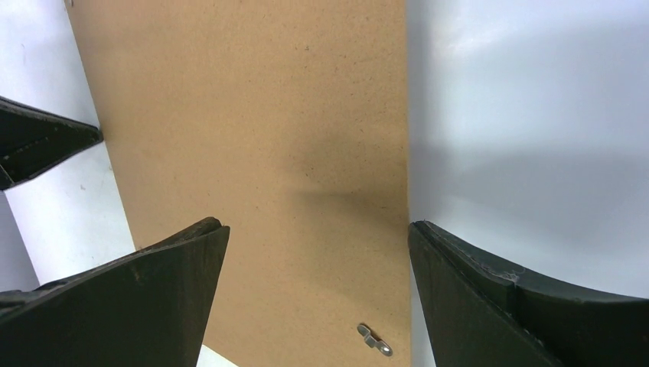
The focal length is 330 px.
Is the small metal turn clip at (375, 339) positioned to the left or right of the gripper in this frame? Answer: right
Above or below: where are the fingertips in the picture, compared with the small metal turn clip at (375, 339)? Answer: above
